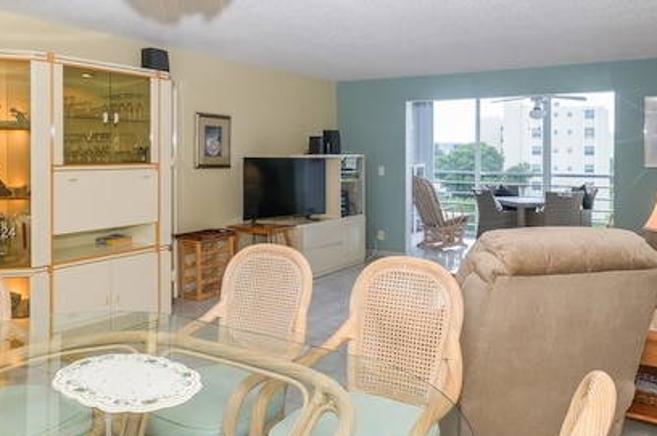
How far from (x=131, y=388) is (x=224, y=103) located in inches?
193

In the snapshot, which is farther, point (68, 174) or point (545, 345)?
point (68, 174)

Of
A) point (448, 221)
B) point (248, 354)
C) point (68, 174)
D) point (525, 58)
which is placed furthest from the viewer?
point (448, 221)

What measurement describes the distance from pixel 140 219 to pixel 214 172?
1727 millimetres

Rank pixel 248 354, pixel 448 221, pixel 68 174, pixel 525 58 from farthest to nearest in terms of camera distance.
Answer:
pixel 448 221
pixel 525 58
pixel 68 174
pixel 248 354

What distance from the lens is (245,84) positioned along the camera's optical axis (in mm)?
6621

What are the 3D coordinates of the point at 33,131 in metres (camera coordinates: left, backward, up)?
(1.88, -3.95, 0.55)

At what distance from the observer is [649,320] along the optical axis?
2452mm

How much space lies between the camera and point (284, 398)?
6.29 ft

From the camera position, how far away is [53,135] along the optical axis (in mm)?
4065

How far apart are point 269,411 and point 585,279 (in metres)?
1.27

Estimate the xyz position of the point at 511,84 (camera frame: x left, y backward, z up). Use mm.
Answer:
(-2050, -6995, 1497)

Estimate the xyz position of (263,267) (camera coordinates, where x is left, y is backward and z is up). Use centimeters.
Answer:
(28, -261, -21)

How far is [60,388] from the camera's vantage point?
6.15 feet

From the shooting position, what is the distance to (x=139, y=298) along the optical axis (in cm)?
468

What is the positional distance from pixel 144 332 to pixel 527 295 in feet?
4.82

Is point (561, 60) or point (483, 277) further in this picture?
point (561, 60)

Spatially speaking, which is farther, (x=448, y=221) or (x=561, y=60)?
(x=448, y=221)

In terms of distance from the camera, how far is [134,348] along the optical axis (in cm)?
220

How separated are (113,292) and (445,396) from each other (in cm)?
325

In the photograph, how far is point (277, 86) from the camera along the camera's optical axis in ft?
23.3

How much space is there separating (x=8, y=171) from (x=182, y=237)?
195cm

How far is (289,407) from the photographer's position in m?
1.85
